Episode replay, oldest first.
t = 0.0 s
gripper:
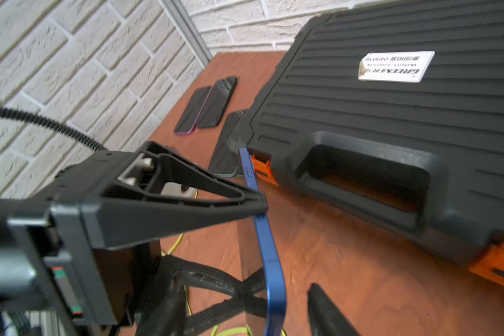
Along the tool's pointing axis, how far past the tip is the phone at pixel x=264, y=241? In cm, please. about 1.6 centimetres
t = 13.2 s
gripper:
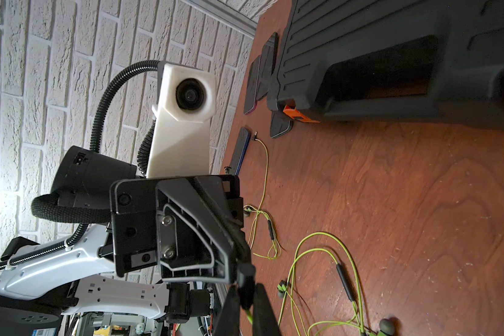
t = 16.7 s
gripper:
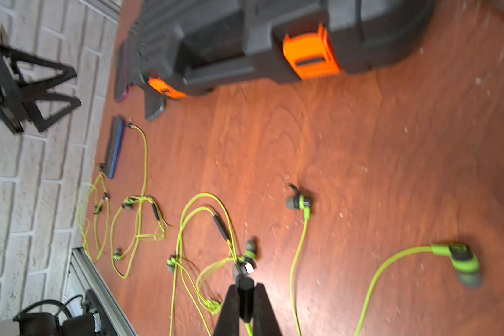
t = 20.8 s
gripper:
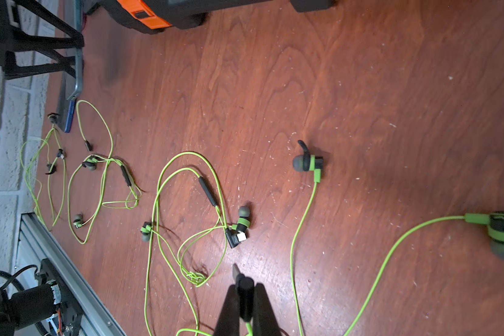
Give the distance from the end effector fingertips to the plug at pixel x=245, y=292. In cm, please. about 1.4 centimetres
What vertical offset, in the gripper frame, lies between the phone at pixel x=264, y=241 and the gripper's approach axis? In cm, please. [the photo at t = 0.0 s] up: 1.6 centimetres
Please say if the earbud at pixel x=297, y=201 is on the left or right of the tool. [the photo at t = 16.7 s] right
